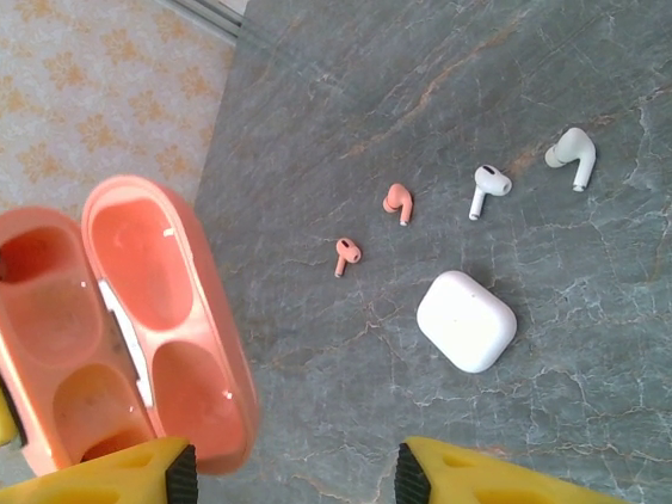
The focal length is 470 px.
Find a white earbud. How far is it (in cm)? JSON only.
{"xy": [574, 146], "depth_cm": 24.1}
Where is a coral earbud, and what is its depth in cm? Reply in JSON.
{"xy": [398, 200], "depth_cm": 34.3}
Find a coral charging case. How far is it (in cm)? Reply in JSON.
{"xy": [100, 317], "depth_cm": 10.5}
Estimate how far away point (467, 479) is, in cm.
7.1
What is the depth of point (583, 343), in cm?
22.7
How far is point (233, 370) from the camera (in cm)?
9.5
